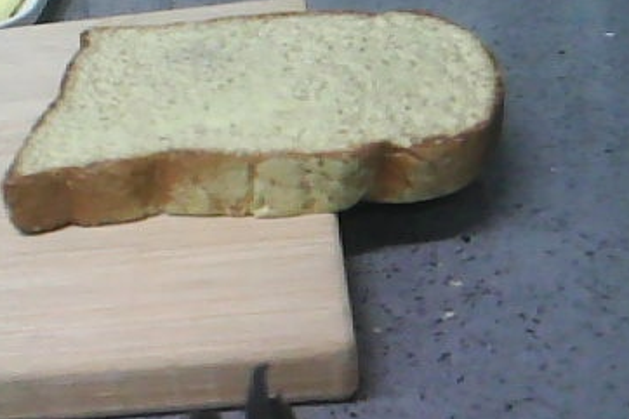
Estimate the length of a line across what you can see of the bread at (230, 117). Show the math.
Actual size ~ 13.9 cm
Opposite edges: (31, 131), (501, 99)
Size in pixels = sqrt((501 - 31)**2 + (131 - 99)**2) = 471 px
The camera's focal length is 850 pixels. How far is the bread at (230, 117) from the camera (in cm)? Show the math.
Distance from the camera = focal length * actual size / size in pixels = 850 * 13.9 / 471 = 25.1 cm
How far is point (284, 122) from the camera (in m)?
0.248
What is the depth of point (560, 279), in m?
0.226
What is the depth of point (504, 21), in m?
0.377
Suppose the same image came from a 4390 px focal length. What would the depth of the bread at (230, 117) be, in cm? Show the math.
Distance from the camera = focal length * actual size / size in pixels = 4390 * 13.9 / 471 = 129.6 cm
